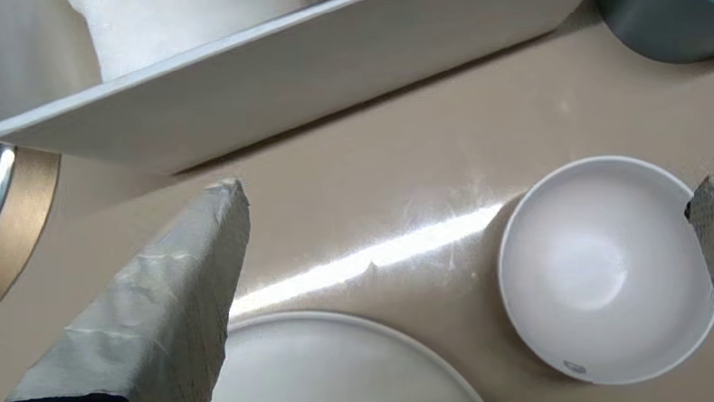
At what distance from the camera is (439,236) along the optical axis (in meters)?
0.389

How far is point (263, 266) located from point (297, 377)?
2.99 inches

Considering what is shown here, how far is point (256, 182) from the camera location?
0.405 metres

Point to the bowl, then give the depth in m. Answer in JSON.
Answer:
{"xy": [607, 267], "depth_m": 0.374}

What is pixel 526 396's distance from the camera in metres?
0.368

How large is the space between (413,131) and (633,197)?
151mm

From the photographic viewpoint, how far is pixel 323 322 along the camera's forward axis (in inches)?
15.13

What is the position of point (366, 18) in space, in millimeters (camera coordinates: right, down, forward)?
(4, -71, 232)

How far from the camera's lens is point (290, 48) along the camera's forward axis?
0.770 feet

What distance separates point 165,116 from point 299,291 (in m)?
0.169

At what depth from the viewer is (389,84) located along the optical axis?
0.351 meters

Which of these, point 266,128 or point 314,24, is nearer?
point 314,24

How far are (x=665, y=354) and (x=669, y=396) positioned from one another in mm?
50

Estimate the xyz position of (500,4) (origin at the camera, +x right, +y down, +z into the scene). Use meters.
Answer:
(0.067, -0.092, 0.272)

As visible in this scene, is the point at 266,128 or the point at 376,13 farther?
the point at 266,128

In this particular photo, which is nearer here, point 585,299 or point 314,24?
point 314,24

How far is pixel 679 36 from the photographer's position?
331 mm

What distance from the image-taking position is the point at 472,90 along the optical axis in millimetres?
398
